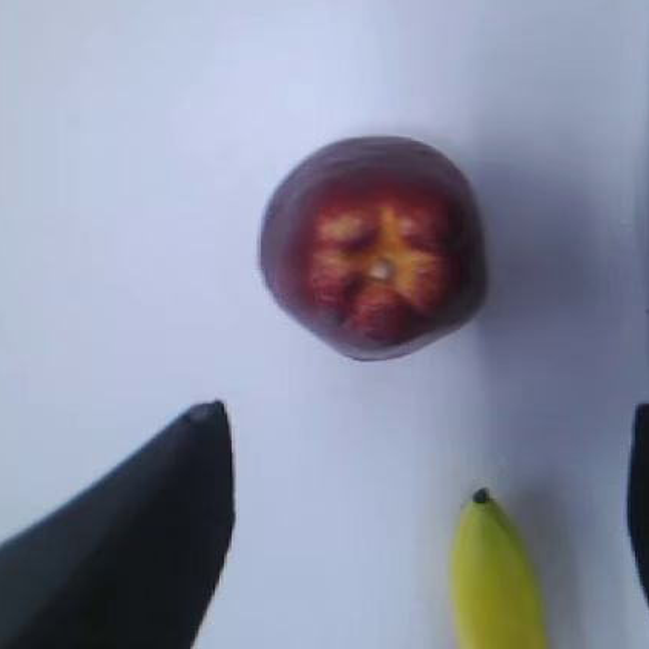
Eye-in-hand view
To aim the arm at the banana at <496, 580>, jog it 2.4 cm right and 11.3 cm down.
